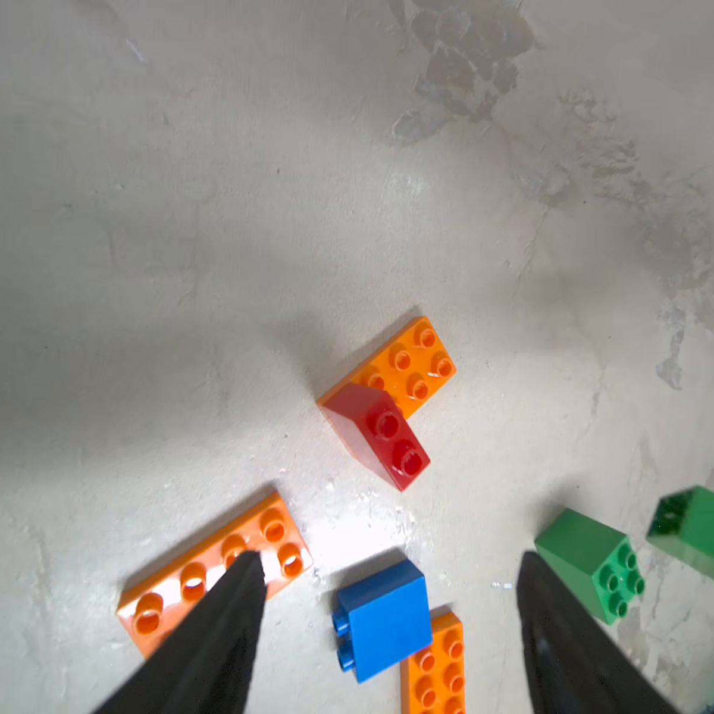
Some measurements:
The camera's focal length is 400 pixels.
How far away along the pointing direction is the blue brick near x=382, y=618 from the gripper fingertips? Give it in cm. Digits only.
4.1
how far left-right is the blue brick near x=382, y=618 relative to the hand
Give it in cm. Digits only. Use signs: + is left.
0.5
